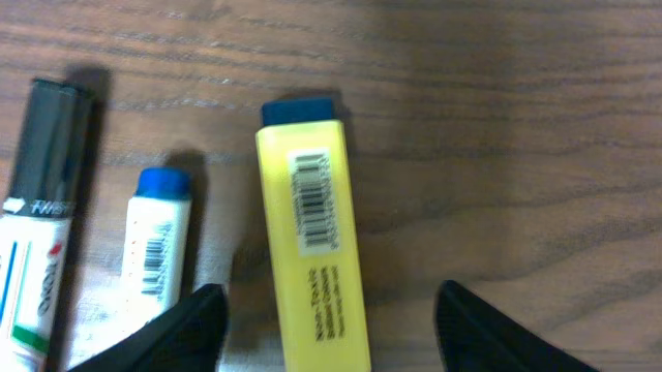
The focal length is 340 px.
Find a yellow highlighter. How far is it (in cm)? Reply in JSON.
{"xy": [304, 169], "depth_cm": 9.5}
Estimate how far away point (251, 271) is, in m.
0.108
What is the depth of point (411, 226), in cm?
11.5
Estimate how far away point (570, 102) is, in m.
0.123
